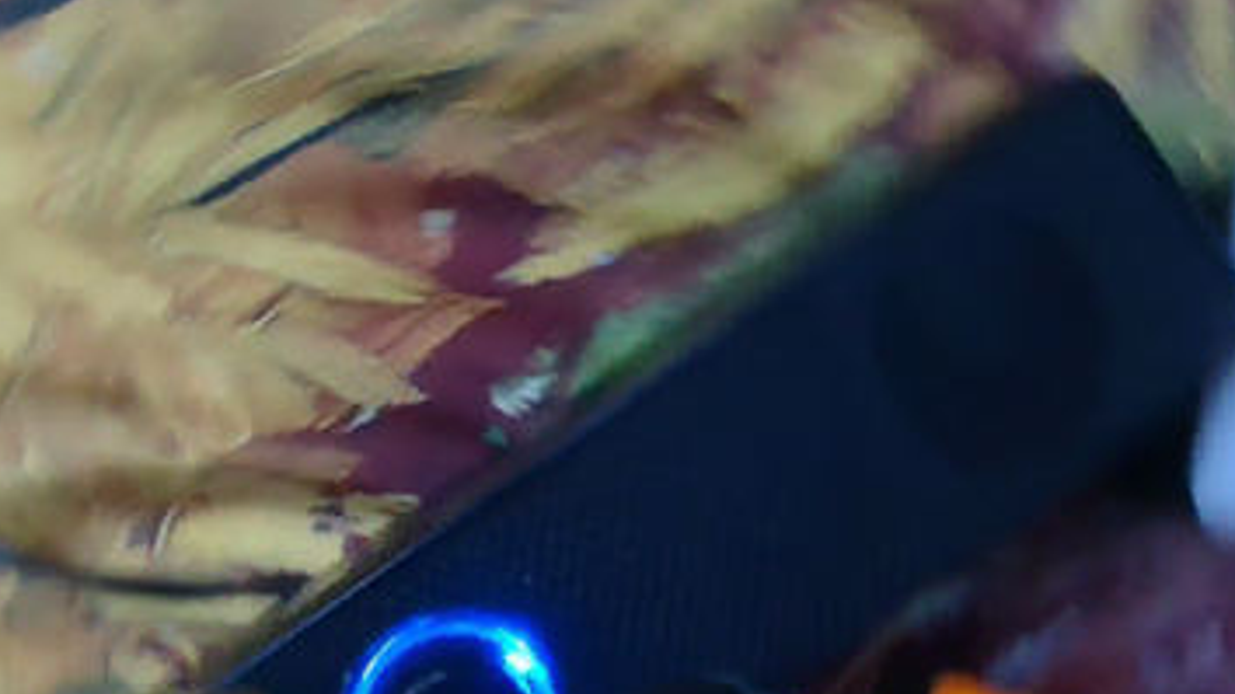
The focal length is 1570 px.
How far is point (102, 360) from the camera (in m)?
0.32
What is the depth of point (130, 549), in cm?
31.8
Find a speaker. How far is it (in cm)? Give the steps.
Position in the image: (709, 538)
Edges: (656, 374), (847, 649)
Span in pixels = √((847 − 656)² + (649 − 374)²) = 335 px
True span ≈ 5.7 cm
Depth = focal length × true span / span in pixels = 1570 × 5.7 / 335 = 26.7 cm
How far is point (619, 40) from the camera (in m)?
0.33
